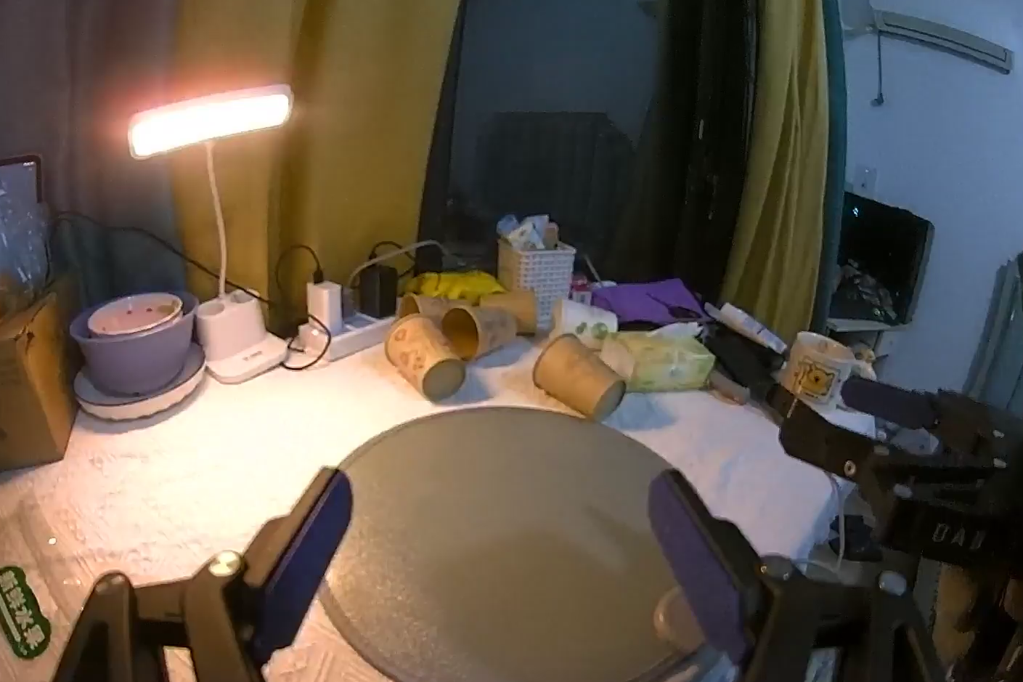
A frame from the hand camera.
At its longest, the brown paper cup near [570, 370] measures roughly 0.097 m.
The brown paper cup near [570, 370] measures 0.059 m across.
